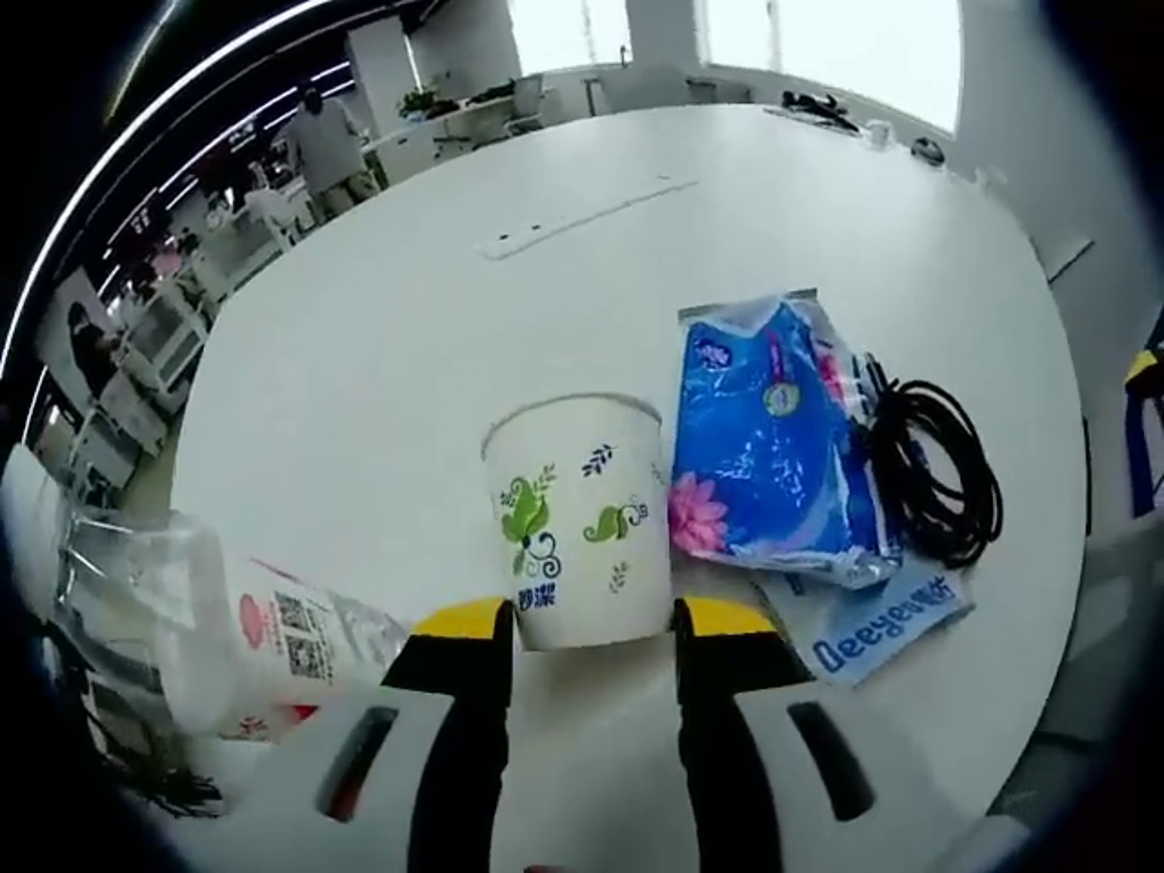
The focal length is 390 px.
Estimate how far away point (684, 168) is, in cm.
43.6
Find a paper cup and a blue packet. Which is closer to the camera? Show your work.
Paper cup: at (571, 462), depth ≈ 11.4 cm
Blue packet: at (773, 490), depth ≈ 14.0 cm
Comparison: 11.4 < 14.0
Closer to the camera: paper cup
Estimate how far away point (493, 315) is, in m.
0.27
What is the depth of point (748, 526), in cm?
13.3
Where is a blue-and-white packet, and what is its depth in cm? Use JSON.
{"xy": [842, 632], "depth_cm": 11.1}
